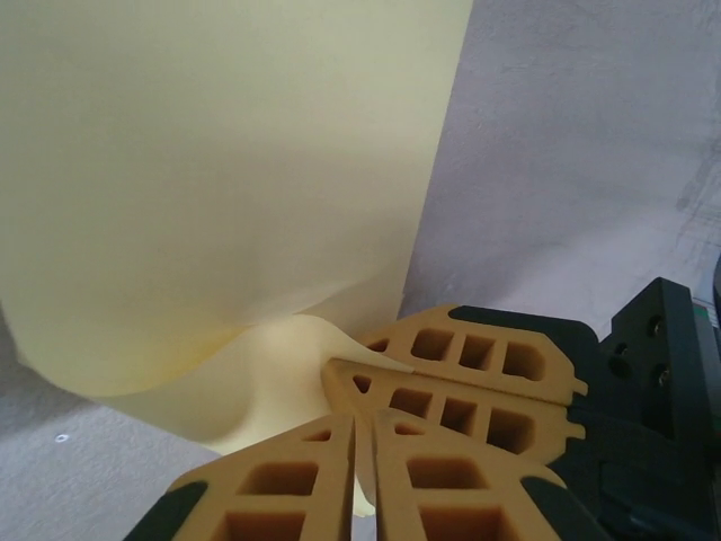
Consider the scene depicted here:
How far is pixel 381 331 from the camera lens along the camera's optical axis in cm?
13.0

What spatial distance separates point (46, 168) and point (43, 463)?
0.06 m

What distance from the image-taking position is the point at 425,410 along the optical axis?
112 mm

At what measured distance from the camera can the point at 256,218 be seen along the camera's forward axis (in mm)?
98

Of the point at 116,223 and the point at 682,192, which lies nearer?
the point at 116,223

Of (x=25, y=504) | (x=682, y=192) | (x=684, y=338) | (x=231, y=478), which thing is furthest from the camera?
(x=682, y=192)

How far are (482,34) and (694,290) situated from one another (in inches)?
20.85

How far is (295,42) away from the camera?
0.09 metres

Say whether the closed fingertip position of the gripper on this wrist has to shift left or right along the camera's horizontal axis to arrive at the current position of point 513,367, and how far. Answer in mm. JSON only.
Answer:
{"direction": "right", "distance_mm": 42}

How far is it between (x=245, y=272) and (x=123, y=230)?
1.11 inches

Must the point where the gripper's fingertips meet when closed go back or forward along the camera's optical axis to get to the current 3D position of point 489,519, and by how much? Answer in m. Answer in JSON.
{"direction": "back", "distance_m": 0.035}

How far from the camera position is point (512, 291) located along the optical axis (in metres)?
0.19

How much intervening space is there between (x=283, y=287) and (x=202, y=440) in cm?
4.6

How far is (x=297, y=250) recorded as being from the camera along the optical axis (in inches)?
4.30

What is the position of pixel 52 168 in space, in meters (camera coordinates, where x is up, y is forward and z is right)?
(0.016, 0.070, -0.049)

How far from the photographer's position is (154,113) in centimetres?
7.7

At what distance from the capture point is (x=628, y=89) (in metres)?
0.20

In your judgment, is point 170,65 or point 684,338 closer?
point 170,65

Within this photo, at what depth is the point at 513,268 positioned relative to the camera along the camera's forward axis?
0.614 feet

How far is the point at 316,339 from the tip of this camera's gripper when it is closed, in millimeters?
38

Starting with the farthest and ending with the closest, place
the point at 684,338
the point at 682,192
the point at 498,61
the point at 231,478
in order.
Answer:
the point at 682,192 > the point at 498,61 > the point at 684,338 > the point at 231,478

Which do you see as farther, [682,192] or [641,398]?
[682,192]

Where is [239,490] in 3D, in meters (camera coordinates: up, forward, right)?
(-0.032, 0.063, -0.017)

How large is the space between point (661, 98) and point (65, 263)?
0.27 meters

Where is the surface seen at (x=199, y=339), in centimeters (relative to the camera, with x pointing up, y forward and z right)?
(-1.7, 10.3, -3.7)

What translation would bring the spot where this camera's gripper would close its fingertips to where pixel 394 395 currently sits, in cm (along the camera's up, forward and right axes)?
(0.1, 2.0, 0.9)

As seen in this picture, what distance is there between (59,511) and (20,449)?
0.066ft
